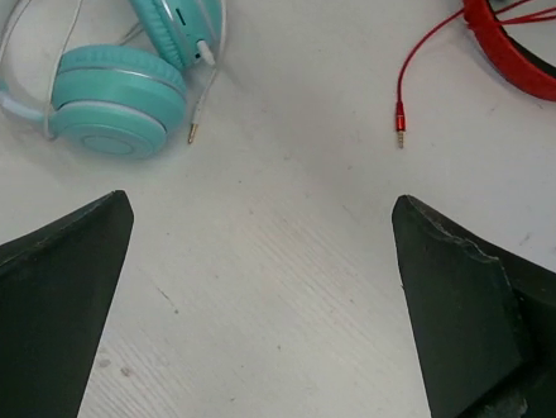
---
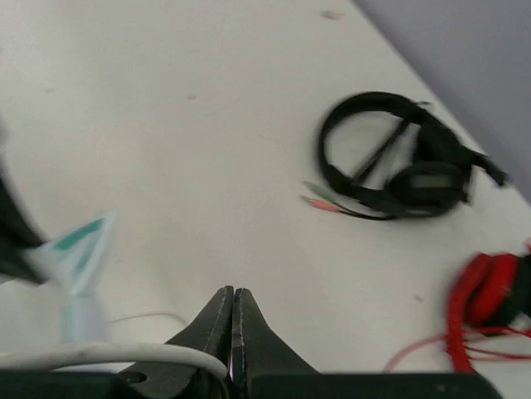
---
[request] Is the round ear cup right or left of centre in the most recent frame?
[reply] Right
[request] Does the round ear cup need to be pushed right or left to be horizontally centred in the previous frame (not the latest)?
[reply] Right
